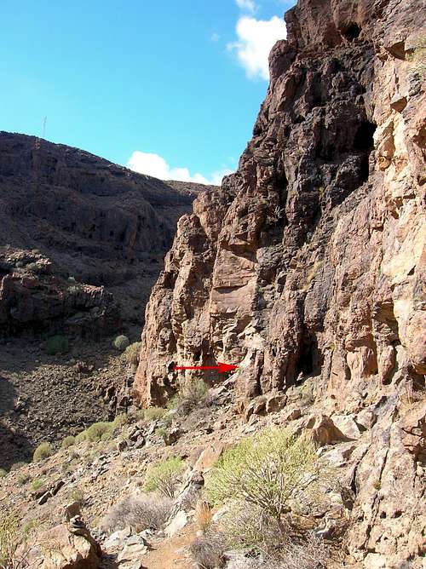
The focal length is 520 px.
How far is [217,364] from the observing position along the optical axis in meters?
20.3

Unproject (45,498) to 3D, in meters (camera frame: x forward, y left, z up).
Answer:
(18.22, 5.86, -7.50)

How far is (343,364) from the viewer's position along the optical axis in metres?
12.9

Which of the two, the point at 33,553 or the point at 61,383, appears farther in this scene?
the point at 61,383

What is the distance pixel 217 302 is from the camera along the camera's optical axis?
19781 mm

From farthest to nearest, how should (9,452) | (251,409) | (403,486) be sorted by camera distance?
1. (9,452)
2. (251,409)
3. (403,486)

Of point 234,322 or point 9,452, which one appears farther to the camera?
point 9,452

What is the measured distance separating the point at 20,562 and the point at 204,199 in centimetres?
1624

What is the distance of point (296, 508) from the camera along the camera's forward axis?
8656mm

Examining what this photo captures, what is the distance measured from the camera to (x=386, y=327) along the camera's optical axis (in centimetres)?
1120

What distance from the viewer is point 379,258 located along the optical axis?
11469mm

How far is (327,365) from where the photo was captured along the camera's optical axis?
14.0 m

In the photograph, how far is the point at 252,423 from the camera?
1481 centimetres

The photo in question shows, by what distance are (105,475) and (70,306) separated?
25.7 m

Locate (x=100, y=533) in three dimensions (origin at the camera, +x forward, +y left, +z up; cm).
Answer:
(1230, 265, -589)

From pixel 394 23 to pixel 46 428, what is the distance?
26.4m

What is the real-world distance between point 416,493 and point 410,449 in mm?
526

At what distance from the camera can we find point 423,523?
618 cm

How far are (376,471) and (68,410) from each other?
26204mm

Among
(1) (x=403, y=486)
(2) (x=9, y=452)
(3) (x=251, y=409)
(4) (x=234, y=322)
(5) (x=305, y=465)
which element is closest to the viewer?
(1) (x=403, y=486)

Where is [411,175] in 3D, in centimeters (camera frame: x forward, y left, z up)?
(776, -297, 163)

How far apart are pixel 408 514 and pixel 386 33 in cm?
825

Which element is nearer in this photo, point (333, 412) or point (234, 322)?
point (333, 412)
